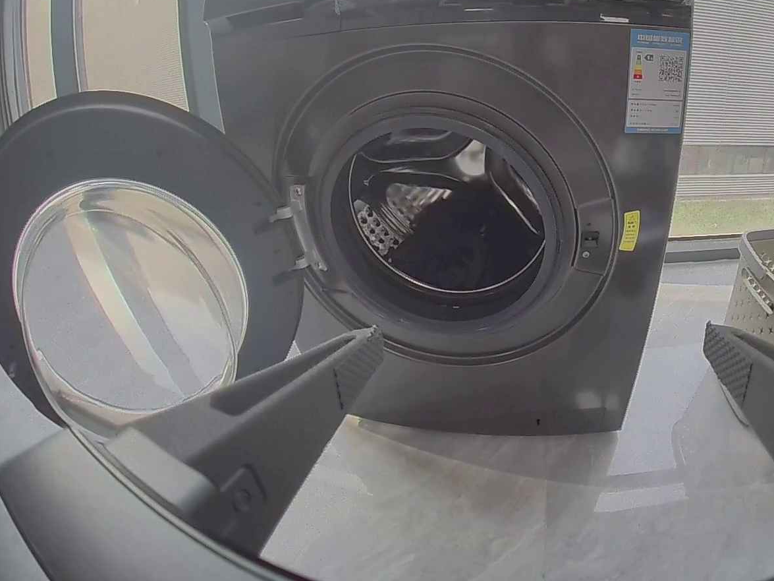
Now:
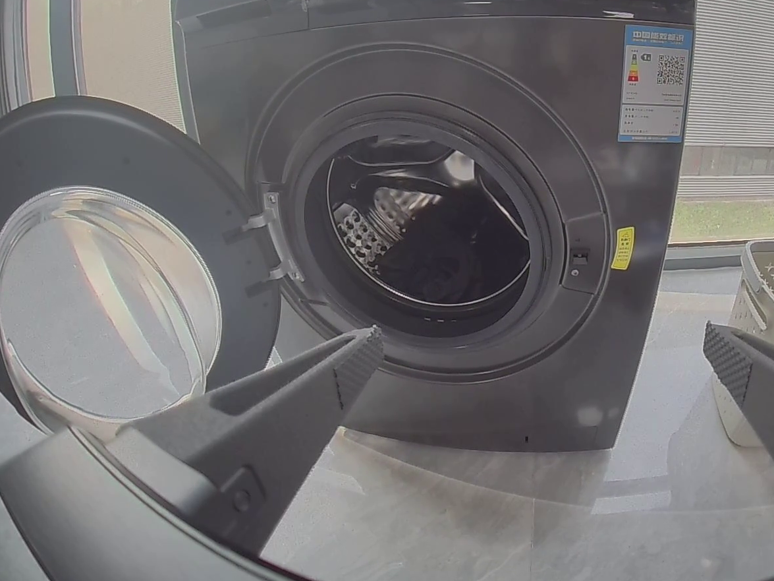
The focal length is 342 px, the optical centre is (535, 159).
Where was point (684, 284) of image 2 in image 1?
[684, 276]
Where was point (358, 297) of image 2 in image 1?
[378, 285]
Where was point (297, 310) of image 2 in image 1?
[318, 300]
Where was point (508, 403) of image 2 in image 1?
[521, 385]
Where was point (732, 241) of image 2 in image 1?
[730, 234]
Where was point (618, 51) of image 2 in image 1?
[624, 52]
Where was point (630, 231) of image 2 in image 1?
[636, 215]
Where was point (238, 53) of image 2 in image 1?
[268, 53]
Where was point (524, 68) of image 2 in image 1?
[541, 68]
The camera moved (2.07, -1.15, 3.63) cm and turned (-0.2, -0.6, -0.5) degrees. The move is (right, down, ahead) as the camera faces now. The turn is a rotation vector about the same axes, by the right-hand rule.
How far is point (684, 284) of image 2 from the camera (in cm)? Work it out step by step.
Match in image 1: (684, 276)
Lens distortion: too large to triangulate
Depth by eye ≈ 100.6 cm
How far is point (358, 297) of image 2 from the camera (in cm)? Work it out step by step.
Match in image 1: (378, 285)
Lens distortion: too large to triangulate
Depth by eye ≈ 43.2 cm
